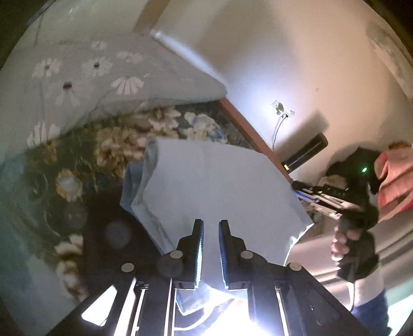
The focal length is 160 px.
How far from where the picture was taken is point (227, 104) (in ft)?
2.47

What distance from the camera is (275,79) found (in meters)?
1.29

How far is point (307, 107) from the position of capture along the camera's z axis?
3.994 feet

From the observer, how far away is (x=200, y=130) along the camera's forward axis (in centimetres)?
54.7

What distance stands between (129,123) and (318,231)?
149.9 centimetres

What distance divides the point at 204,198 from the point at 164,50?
1.08 metres

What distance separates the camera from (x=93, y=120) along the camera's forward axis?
0.33 metres

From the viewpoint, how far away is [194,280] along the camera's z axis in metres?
0.06

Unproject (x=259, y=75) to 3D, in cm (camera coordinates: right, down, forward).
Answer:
(54.9, -113.3, 137.1)

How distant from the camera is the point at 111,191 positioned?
0.30 metres

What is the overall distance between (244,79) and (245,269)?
1.89 m

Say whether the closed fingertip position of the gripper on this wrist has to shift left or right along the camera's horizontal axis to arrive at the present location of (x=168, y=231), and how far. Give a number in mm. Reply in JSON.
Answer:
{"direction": "left", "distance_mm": 36}

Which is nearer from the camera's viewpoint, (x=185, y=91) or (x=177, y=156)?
(x=177, y=156)

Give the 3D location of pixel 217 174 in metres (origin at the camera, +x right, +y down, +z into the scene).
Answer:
(0.010, -0.007, 0.182)

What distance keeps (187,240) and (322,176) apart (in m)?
1.78

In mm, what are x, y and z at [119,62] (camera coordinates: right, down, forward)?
(-409, -535, 477)

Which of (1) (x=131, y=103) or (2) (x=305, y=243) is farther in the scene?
(2) (x=305, y=243)

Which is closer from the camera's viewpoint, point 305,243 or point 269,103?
point 305,243

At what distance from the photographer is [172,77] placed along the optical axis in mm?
552

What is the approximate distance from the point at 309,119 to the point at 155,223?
5.466 ft

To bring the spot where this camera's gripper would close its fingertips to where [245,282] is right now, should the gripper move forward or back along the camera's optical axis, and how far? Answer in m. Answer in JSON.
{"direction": "back", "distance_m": 0.069}

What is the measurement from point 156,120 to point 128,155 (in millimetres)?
167

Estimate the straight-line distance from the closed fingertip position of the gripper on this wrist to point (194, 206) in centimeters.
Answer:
2.7

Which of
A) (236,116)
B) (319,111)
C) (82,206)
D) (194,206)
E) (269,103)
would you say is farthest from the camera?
(269,103)

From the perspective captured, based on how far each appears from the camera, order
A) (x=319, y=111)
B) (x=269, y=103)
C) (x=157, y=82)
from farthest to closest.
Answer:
(x=269, y=103) > (x=319, y=111) > (x=157, y=82)

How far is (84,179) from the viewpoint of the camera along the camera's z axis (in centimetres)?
27.2

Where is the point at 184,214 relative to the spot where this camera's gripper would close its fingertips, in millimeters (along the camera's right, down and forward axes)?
(-23, -3, 14)
